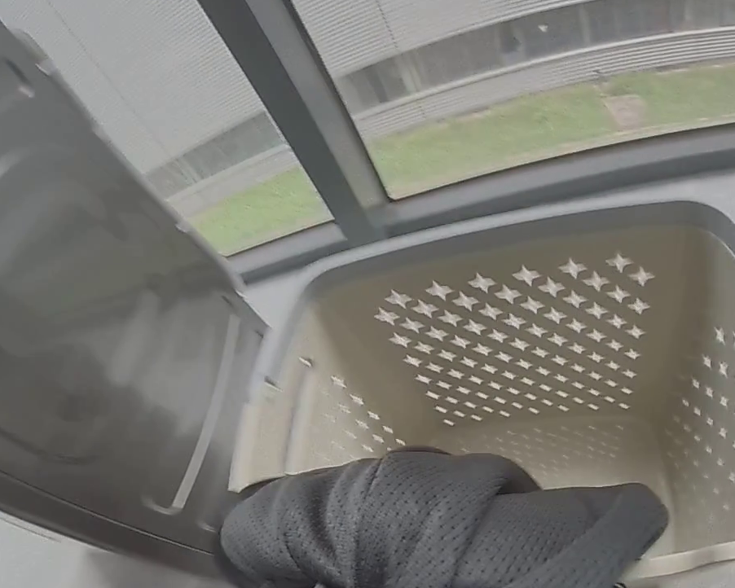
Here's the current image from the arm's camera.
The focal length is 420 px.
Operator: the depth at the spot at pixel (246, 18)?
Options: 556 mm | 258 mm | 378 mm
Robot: 556 mm
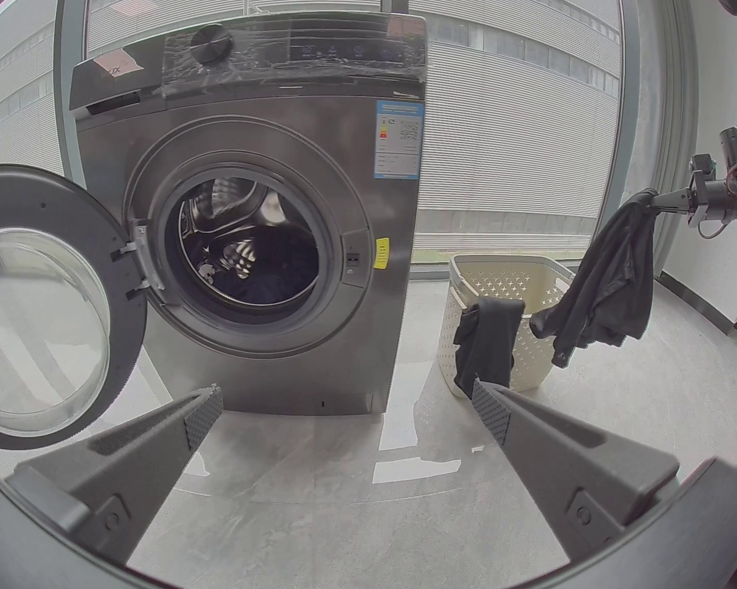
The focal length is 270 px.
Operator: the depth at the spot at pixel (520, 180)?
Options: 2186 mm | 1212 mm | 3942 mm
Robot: 1212 mm
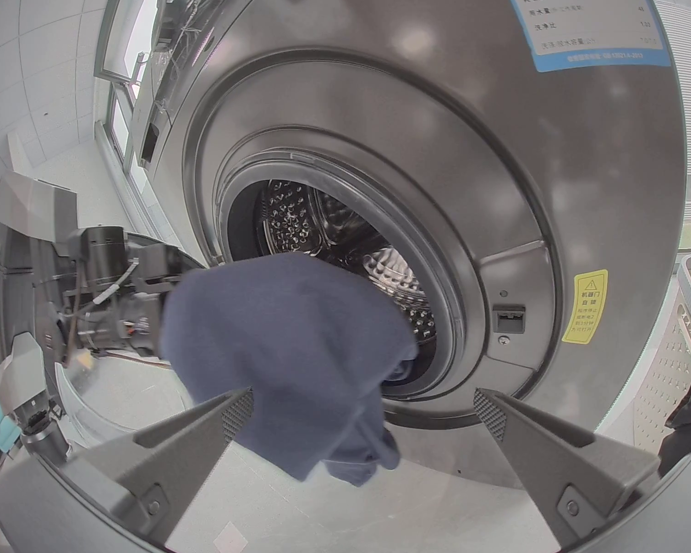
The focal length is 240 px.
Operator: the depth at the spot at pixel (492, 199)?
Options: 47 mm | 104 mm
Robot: 104 mm
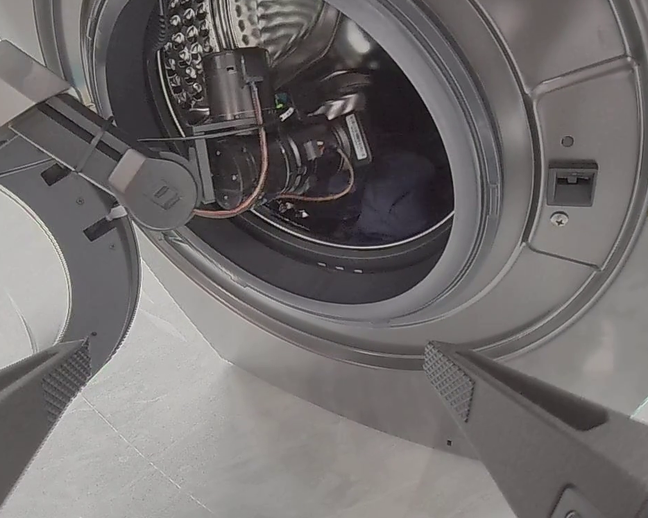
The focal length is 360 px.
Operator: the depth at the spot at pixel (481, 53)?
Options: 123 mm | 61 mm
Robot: 123 mm
